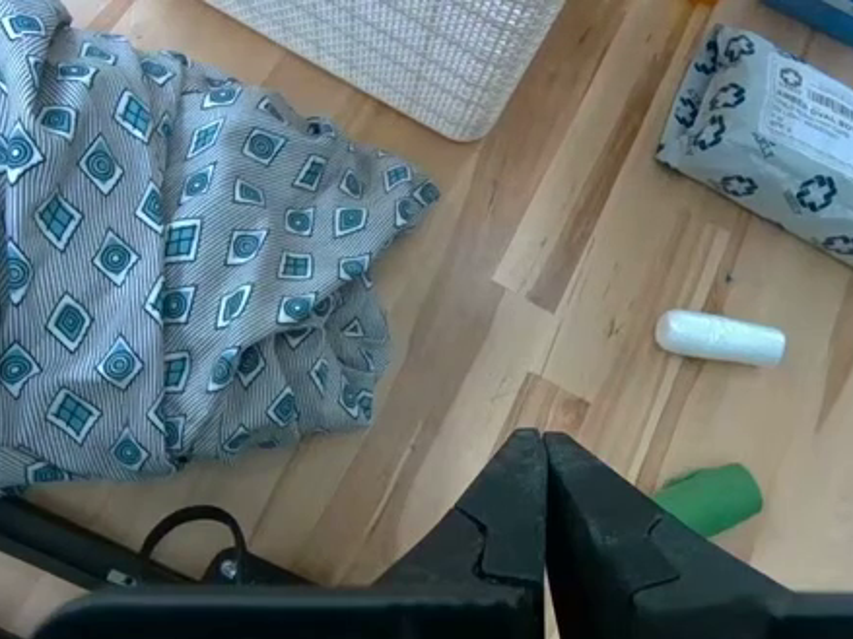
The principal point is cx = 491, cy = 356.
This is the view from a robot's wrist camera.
- Using a camera-centered coordinate system with x right, y down, z forward, where is the white tube, in m?
= [0.124, -0.013, 0.383]
- Suppose the fingertips of the gripper sit at the origin. Along the camera axes, x right, y down, z forward, where is the wipes pack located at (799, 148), in m?
= [0.186, -0.150, 0.287]
